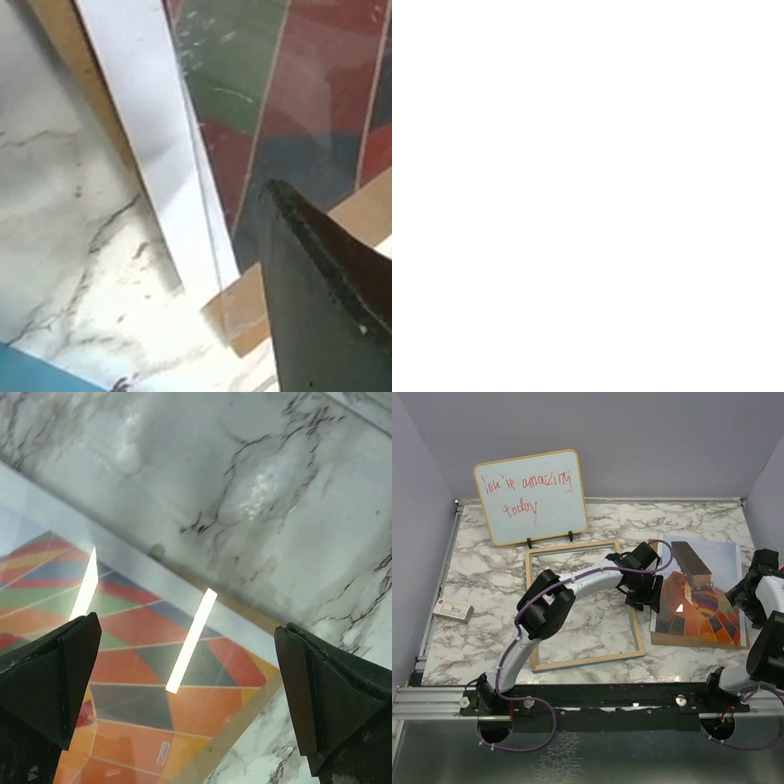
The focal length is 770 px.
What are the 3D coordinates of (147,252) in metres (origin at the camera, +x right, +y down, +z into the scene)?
(-0.012, 0.013, 0.194)

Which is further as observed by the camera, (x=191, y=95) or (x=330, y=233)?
(x=191, y=95)

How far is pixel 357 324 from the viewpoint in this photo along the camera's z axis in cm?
8.3

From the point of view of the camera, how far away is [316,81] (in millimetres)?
185

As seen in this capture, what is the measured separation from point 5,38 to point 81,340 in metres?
0.092

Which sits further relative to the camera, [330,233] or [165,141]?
[165,141]

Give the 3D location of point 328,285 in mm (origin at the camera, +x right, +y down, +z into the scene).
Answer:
(16, 10, 95)

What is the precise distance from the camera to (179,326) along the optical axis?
22.1cm

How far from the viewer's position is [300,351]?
11.2cm

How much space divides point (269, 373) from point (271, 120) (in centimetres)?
11.5

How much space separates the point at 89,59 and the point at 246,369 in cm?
14.5

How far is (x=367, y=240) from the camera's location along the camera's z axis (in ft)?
0.805

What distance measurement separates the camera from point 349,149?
210 millimetres

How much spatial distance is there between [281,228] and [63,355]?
3.70 inches

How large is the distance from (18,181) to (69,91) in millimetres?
22

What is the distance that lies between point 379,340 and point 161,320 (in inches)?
5.58

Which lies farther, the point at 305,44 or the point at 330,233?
the point at 305,44

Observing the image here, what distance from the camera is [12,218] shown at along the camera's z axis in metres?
0.161

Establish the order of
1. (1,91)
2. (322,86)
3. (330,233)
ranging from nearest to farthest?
(330,233) → (1,91) → (322,86)

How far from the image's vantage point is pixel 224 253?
205 mm

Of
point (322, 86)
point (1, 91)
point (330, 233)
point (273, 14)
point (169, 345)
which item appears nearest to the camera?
point (330, 233)

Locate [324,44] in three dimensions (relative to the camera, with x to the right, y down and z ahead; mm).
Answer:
(30, -36, 179)

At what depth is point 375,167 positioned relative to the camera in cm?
22.2
